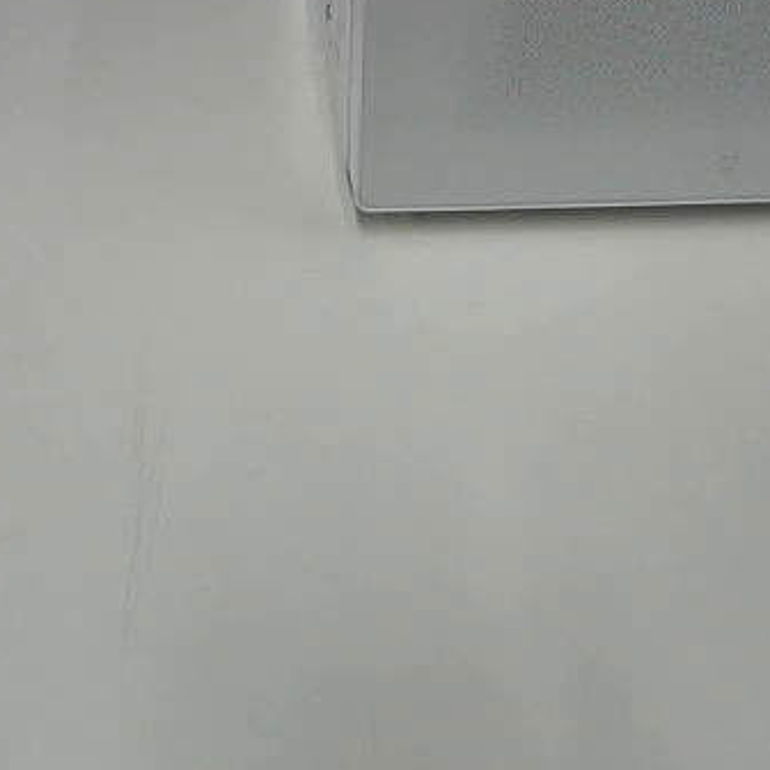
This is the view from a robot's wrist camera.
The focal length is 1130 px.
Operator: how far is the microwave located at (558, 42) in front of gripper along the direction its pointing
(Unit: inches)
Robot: It's 15.2 inches.
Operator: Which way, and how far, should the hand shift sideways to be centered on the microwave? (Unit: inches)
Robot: Best guess: 2.7 inches right.
